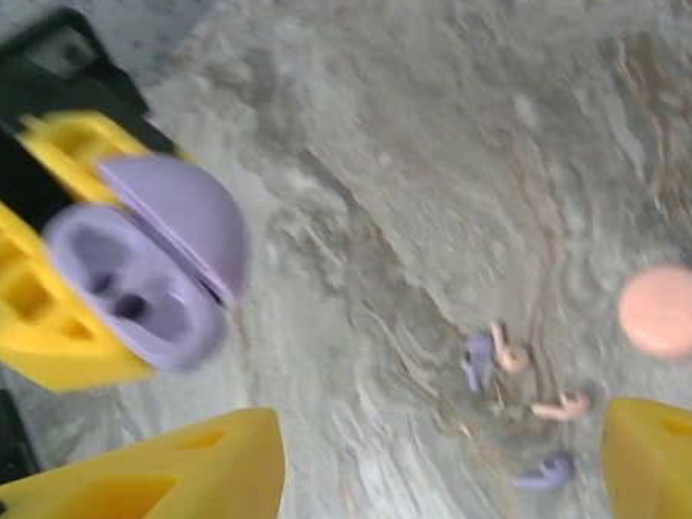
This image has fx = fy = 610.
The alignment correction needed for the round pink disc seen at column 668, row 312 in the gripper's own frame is 11.9 cm right and 11.0 cm down.
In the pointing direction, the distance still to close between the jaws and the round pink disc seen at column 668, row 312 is 18.5 cm.
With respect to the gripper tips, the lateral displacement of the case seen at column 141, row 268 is 7.0 cm left.
